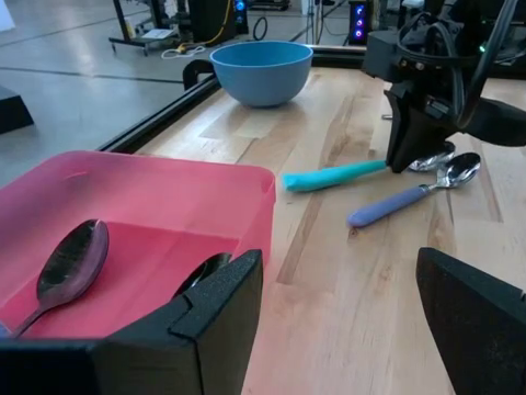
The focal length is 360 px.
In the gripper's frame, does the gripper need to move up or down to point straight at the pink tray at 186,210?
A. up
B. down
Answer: B
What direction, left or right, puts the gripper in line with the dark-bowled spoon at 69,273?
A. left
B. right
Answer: A
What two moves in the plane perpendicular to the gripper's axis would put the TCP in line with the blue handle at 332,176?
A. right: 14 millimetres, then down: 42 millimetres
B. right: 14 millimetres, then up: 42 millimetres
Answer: A
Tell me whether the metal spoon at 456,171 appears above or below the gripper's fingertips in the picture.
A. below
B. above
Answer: B
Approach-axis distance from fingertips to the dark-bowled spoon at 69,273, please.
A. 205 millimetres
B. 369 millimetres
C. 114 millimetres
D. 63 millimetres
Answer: C
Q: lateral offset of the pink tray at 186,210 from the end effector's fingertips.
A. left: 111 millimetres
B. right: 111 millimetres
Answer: A
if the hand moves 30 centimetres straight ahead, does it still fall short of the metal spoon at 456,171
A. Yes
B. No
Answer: B
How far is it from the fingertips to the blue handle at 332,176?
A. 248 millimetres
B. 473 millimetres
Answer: A
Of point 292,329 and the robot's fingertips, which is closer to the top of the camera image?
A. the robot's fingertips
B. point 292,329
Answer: A
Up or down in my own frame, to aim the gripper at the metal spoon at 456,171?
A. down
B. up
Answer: A
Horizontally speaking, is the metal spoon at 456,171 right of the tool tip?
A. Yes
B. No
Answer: A
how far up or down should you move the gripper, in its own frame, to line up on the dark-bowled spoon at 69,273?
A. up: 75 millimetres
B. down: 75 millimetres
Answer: B
